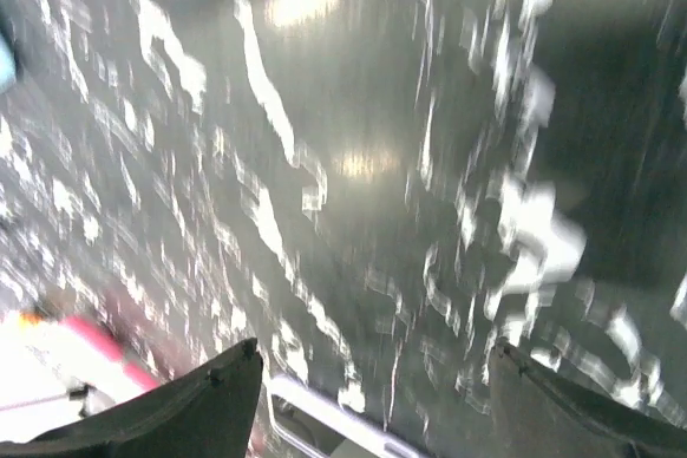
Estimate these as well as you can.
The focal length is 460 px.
Operator: Relative to where the hand is now, is the phone located at (360,453) left or right?
Robot: left
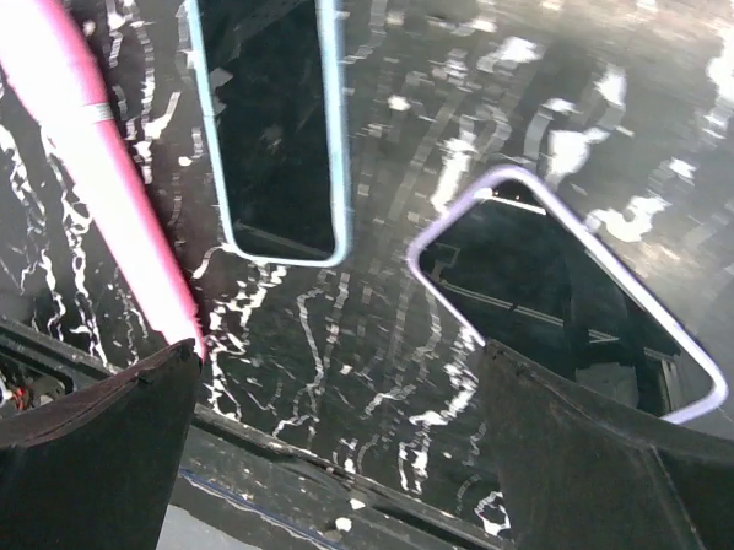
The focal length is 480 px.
Operator: Relative to where the hand is now, is the pink marker located at (48,61) left or right?
Robot: left
